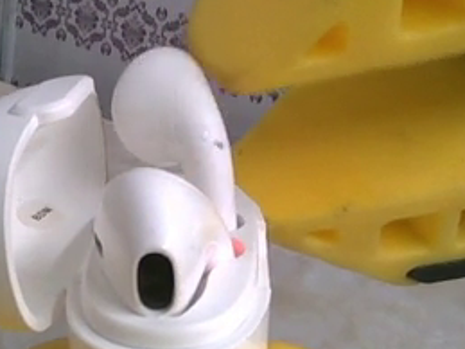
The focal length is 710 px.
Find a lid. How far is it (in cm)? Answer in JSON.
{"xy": [8, 187], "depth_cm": 6.4}
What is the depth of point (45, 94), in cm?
7.7
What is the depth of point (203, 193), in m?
0.075
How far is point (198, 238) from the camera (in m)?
0.069
